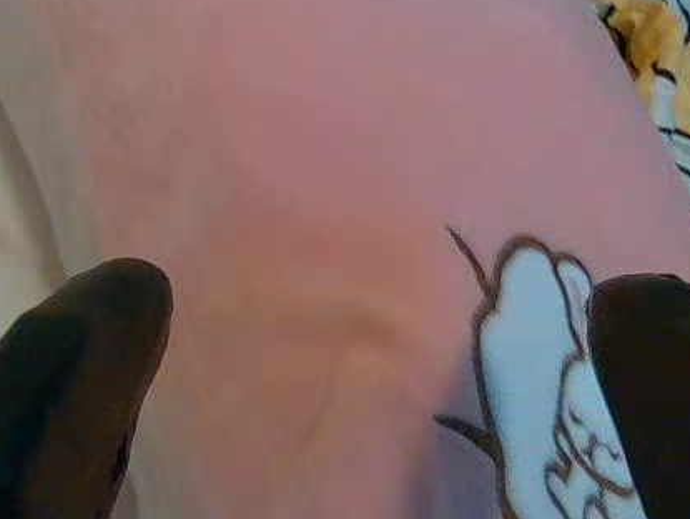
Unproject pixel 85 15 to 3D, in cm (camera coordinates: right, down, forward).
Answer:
(-6.6, -6.2, 16.7)

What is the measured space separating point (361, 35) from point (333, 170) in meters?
0.041

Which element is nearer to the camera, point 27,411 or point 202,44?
point 27,411

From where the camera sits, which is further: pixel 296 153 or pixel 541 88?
pixel 541 88

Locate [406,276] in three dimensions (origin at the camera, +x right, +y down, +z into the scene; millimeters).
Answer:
(13, 4, 143)

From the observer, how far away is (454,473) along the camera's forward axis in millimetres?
135

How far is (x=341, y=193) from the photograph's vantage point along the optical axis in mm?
147

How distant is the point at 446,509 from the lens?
13.2cm

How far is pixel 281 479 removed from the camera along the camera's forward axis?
0.130m

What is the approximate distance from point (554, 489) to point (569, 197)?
73mm

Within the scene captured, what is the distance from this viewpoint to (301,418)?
13.3 cm

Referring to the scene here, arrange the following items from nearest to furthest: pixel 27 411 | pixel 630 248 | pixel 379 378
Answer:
pixel 27 411, pixel 379 378, pixel 630 248

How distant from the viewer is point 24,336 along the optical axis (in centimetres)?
7.6

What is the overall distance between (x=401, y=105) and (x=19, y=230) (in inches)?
6.14

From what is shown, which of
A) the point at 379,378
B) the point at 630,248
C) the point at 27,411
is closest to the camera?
the point at 27,411

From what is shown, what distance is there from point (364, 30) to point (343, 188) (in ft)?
0.153

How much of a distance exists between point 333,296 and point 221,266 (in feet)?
0.081

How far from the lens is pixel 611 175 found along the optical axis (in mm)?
194

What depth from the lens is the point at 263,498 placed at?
0.131 meters

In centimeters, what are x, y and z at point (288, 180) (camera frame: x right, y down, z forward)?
(-1.2, -1.7, 14.5)

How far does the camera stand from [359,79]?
6.33 inches

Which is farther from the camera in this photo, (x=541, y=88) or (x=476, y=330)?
(x=541, y=88)

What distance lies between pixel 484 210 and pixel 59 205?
0.345ft
